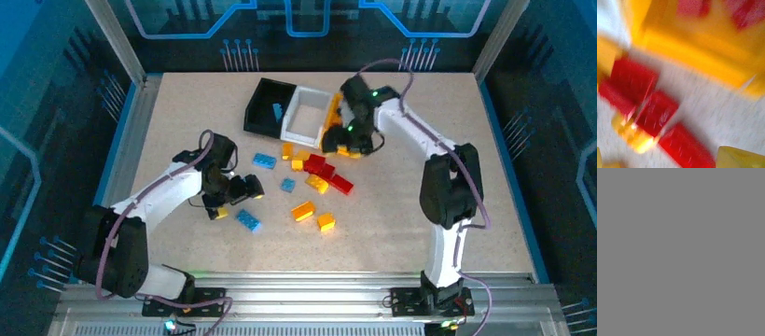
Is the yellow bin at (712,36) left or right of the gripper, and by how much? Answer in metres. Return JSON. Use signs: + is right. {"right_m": 0.051}
